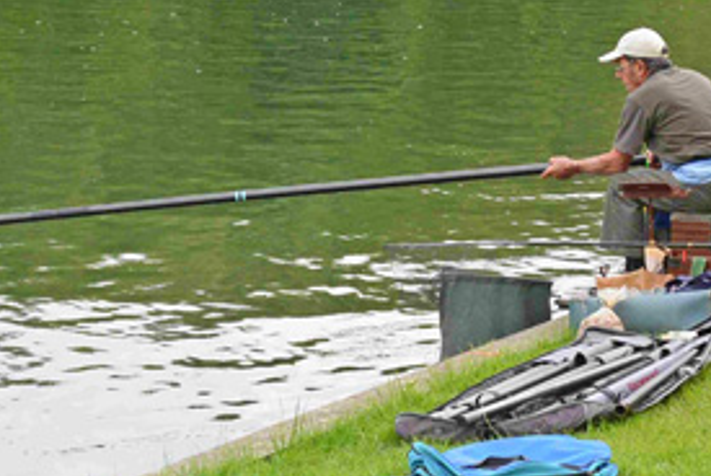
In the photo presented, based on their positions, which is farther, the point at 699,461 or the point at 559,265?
the point at 559,265

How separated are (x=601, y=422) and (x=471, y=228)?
7.06 metres

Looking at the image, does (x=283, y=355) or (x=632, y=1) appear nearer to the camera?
(x=283, y=355)

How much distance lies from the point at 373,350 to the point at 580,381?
3.51 metres

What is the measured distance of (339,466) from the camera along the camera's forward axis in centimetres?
811

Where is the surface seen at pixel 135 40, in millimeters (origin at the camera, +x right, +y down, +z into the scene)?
(-2766, -2496, 24831)

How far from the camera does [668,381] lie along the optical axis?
8564mm

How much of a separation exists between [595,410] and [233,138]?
1093cm

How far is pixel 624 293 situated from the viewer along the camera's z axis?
9855 mm

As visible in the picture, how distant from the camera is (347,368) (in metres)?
11.6

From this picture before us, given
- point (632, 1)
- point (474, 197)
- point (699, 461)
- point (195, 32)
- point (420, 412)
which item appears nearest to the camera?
point (699, 461)

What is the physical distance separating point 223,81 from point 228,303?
928 cm

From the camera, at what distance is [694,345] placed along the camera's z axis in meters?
8.97

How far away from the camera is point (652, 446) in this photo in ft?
25.2

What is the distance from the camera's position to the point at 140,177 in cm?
1692

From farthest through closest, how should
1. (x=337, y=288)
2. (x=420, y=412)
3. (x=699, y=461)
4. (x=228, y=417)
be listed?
(x=337, y=288)
(x=228, y=417)
(x=420, y=412)
(x=699, y=461)

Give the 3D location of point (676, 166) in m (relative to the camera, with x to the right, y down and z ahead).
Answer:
(1.75, -0.39, 10.55)

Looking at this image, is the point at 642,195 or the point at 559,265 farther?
the point at 559,265

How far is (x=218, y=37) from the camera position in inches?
993

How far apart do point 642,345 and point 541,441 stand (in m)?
1.66

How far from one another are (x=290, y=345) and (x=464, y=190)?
4.88 m

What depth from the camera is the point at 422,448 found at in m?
7.35

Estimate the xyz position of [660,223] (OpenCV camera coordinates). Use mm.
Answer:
(1673, -78, 10624)
